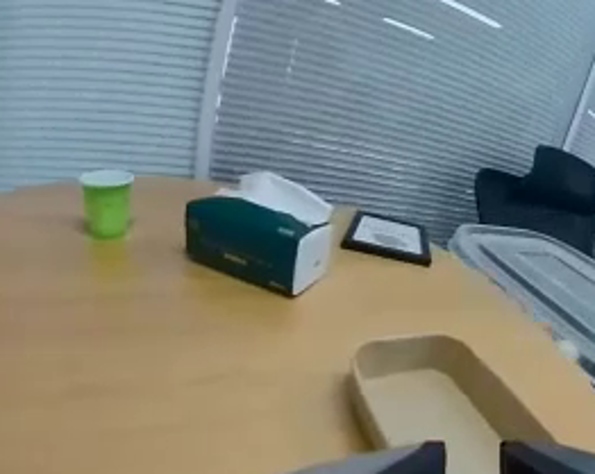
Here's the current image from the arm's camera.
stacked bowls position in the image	no stacked bowls in this image
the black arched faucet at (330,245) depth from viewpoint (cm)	not in the image
